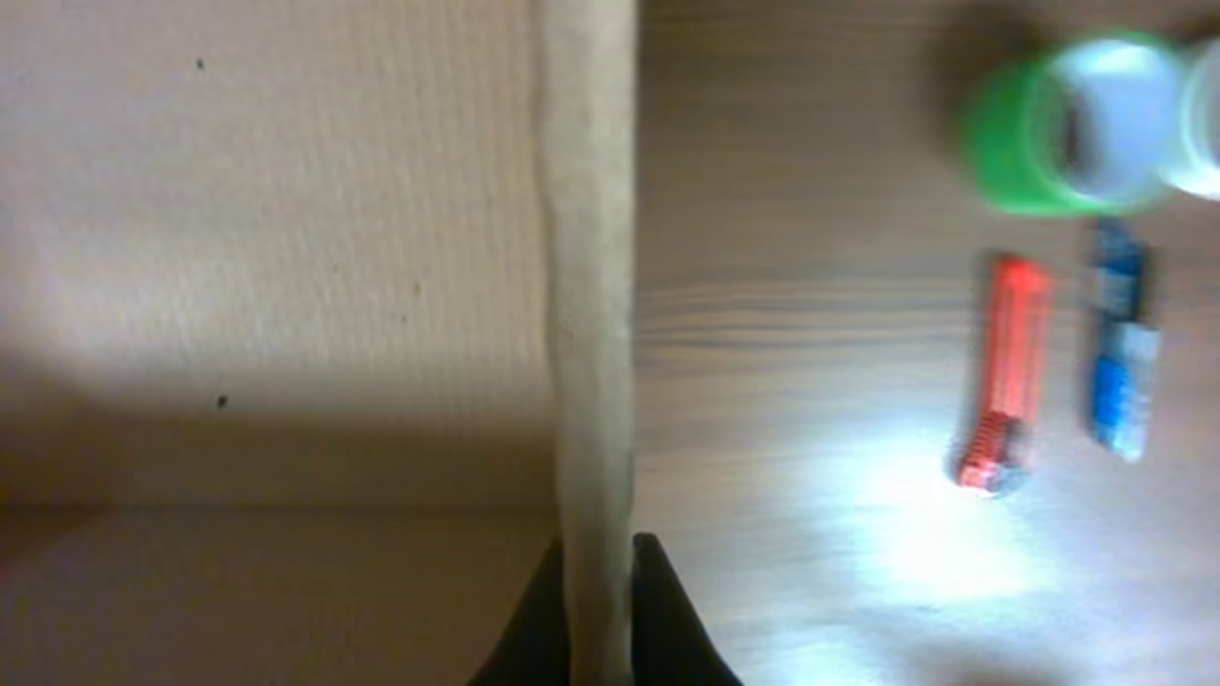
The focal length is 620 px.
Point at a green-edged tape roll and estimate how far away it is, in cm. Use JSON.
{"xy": [1098, 88], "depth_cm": 34.6}
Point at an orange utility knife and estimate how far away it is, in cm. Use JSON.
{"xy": [994, 467], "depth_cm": 39.4}
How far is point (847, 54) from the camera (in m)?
0.340
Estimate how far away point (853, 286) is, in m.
0.363
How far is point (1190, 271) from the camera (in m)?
0.395
